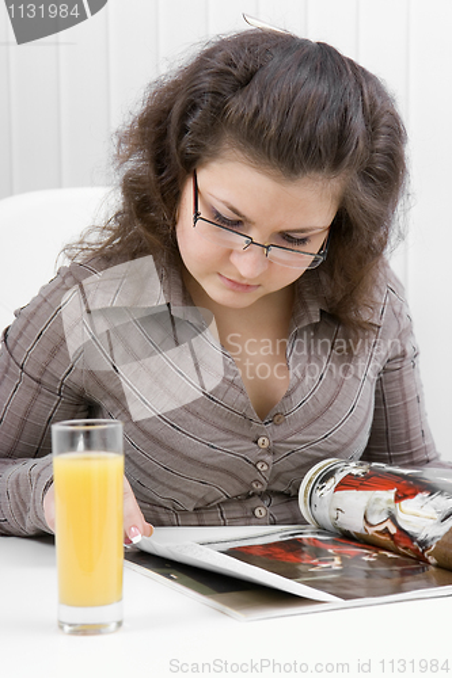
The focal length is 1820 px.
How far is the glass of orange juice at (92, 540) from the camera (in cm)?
129.0
